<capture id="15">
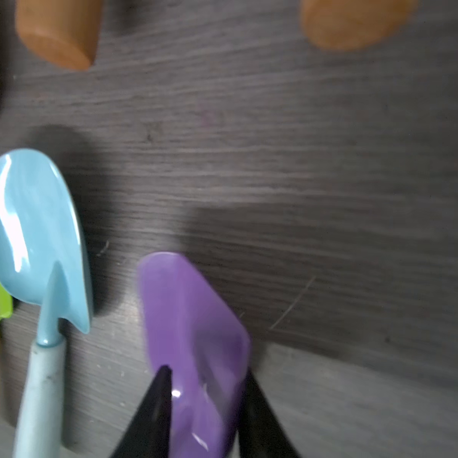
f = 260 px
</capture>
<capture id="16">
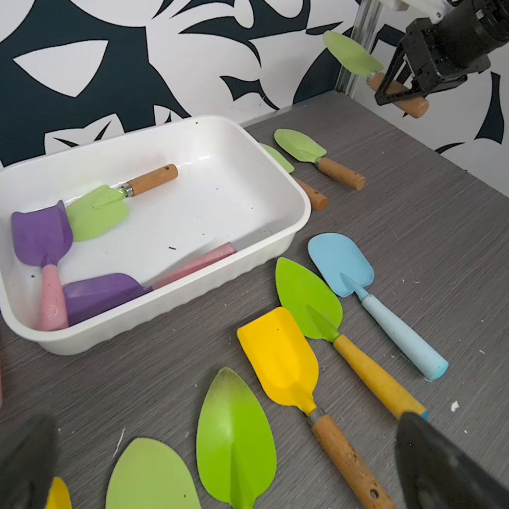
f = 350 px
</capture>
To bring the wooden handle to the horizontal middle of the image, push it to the right.
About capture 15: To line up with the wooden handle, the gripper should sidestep left.
